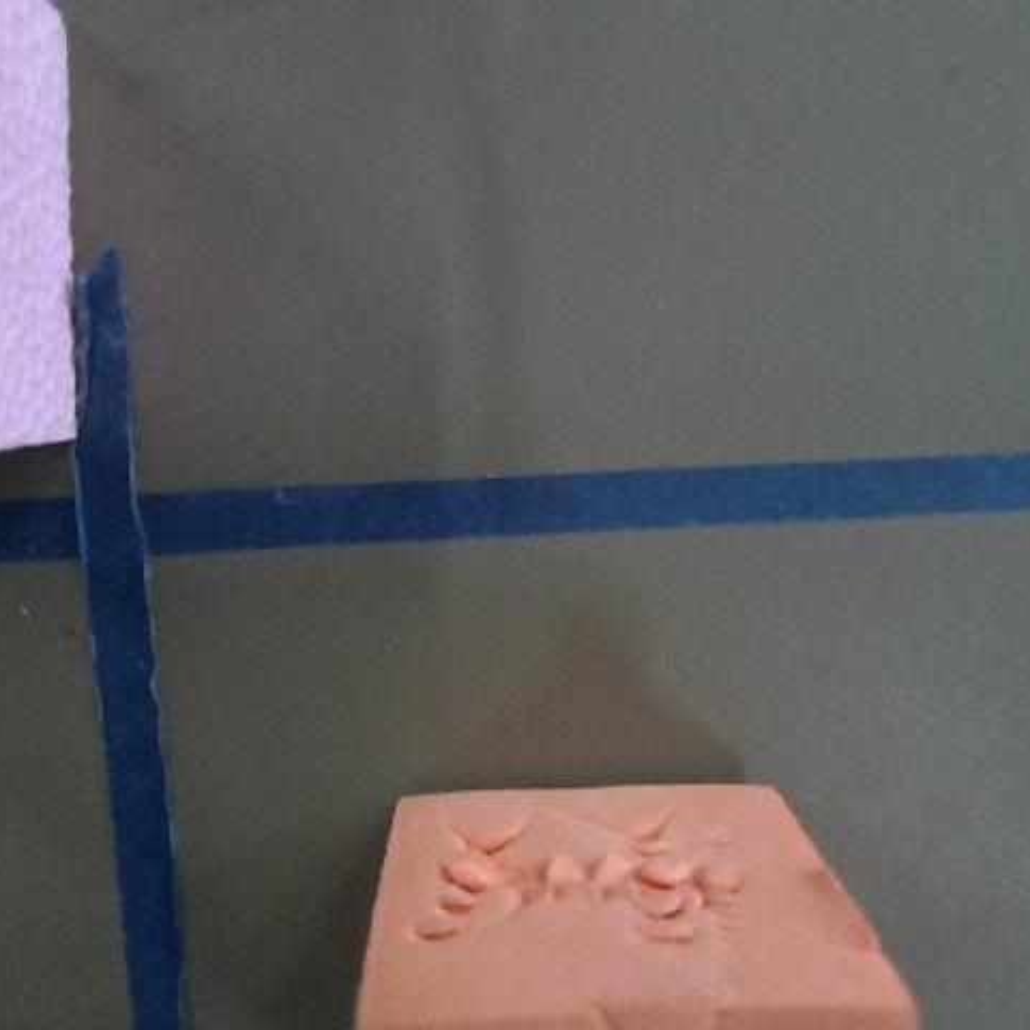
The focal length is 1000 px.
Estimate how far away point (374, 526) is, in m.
0.159
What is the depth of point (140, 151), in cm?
14.7
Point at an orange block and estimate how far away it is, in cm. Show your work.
Position in the image: (604, 906)
Edges: (376, 907), (855, 907)
Size in the image = 855 - 376 = 479 px
Actual size ~ 6.0 cm
Distance = focal length * actual size / size in the image = 1000 * 6.0 / 479 = 12.5 cm
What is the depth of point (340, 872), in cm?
16.8
